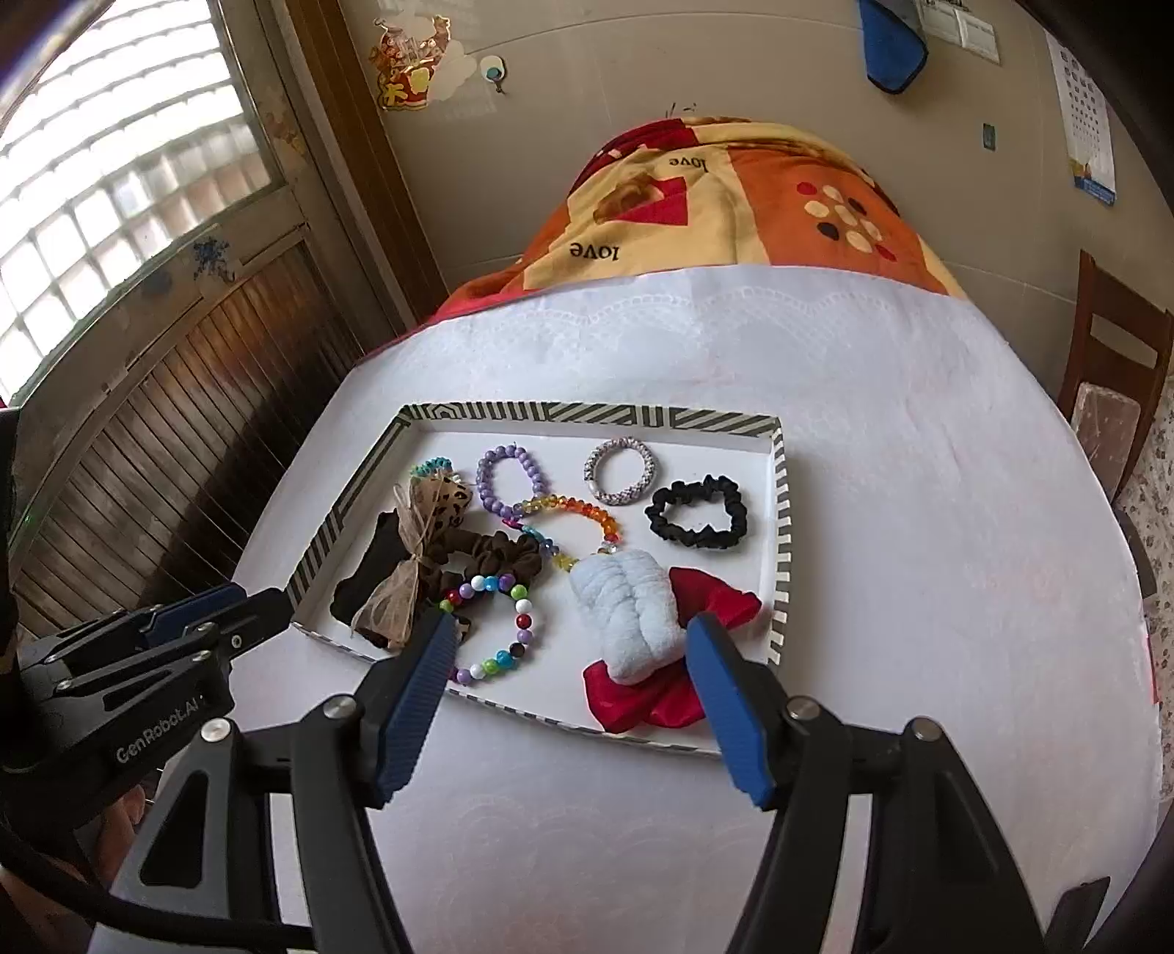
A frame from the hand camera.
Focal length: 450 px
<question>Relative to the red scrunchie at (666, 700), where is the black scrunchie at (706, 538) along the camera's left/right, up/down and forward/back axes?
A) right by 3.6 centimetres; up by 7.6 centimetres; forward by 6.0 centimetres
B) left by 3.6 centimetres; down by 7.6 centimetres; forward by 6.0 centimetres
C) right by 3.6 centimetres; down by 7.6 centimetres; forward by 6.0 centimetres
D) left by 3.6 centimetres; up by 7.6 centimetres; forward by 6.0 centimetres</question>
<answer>A</answer>
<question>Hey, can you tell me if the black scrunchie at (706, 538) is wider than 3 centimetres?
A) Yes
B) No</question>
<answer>A</answer>
